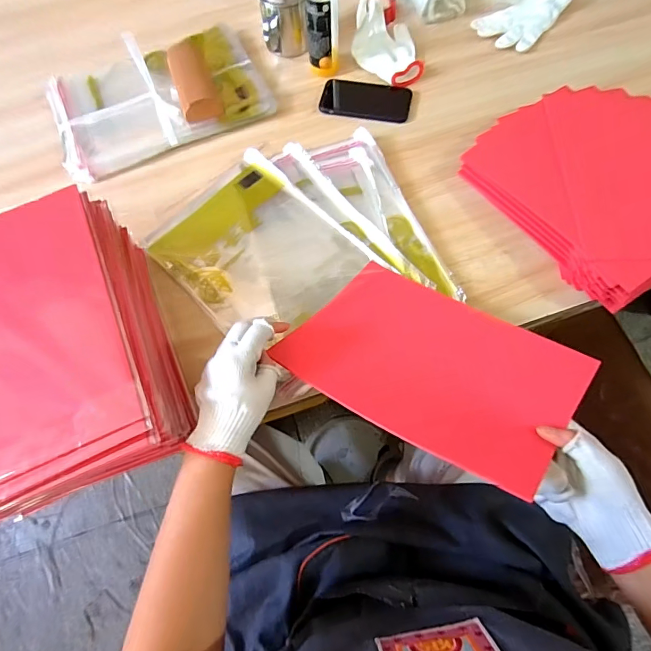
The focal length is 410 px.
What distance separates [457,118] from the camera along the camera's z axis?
0.660 meters

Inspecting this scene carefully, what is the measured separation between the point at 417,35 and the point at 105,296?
27.90 inches

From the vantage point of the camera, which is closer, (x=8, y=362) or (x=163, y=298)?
(x=8, y=362)

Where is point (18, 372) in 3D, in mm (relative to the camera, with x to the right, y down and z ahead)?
(-293, 45, 395)

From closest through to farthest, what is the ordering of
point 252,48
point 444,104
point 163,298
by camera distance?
point 163,298, point 444,104, point 252,48

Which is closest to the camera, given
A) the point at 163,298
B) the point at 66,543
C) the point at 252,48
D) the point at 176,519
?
the point at 176,519

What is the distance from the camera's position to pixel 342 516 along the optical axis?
1.755 ft

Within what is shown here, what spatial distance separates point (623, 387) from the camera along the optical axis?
2.986ft

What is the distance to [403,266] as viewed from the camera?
55.6cm

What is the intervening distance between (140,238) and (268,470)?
38.5 centimetres

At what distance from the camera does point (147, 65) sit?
735 mm

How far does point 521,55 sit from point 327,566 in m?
0.856

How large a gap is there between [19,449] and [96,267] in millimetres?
183

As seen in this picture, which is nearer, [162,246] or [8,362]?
[8,362]

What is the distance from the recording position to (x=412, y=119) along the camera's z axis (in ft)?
2.212

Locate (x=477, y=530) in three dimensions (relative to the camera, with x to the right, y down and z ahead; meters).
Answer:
(0.180, 0.243, 0.484)

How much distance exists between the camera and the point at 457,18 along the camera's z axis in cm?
75.9

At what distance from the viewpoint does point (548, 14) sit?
0.730 metres

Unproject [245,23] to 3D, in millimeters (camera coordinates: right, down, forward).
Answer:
(-144, -542, 749)

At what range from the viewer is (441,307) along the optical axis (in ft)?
1.701

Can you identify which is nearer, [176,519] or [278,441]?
[176,519]

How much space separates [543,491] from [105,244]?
507mm

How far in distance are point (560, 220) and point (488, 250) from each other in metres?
0.093
